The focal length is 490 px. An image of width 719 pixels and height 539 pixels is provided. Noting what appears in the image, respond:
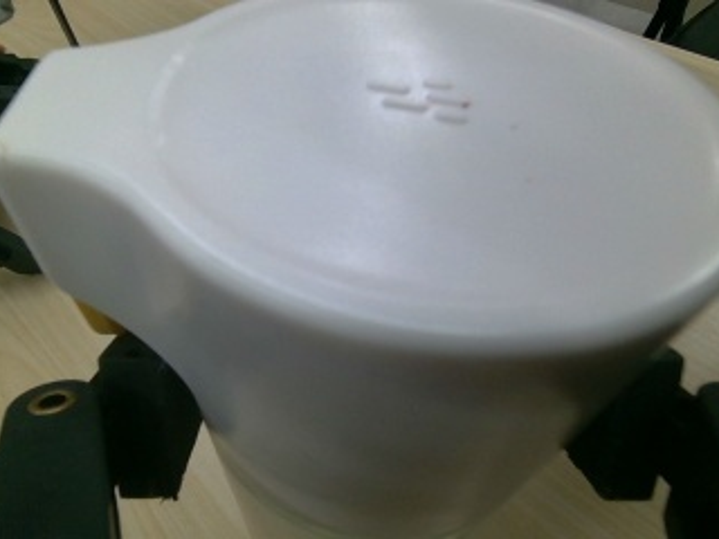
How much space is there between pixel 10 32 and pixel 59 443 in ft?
1.80

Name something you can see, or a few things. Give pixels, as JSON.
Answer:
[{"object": "white flip lid", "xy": [407, 212]}]

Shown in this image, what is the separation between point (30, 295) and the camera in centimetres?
25.1

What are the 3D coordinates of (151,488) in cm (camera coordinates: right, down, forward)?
(-3.2, 3.4, 7.3)

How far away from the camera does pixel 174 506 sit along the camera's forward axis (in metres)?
0.19

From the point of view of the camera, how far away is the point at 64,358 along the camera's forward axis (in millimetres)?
229

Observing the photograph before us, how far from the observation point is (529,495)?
0.676 ft

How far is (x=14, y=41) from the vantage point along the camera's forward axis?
0.43 meters

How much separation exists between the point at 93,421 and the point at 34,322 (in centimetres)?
22.6

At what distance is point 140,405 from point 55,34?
1.697 ft

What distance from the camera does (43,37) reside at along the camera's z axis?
43.7 centimetres

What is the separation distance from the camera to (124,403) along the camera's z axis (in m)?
0.07

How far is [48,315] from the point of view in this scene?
9.60 inches

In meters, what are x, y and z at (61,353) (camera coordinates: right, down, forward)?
(-0.148, 0.042, 0.231)
